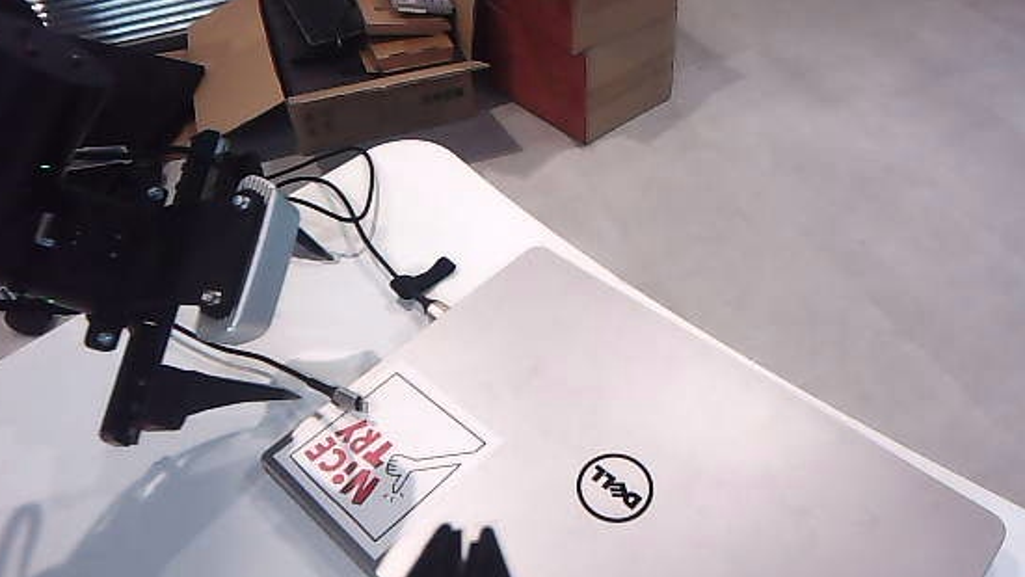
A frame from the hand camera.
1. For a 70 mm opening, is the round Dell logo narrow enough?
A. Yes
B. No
A
